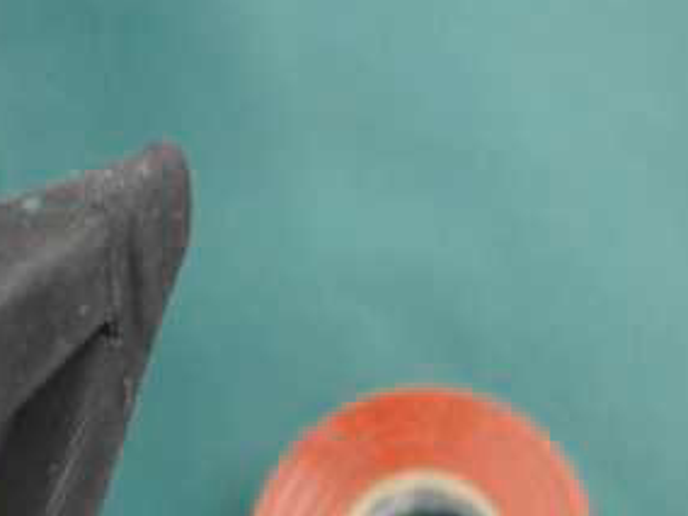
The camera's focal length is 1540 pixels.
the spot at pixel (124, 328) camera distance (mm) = 149
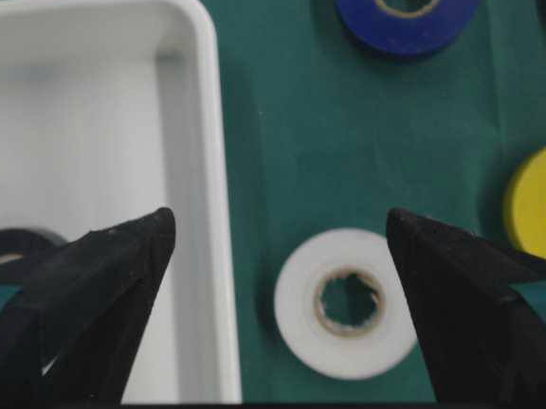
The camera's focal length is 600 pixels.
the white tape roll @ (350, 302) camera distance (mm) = 326
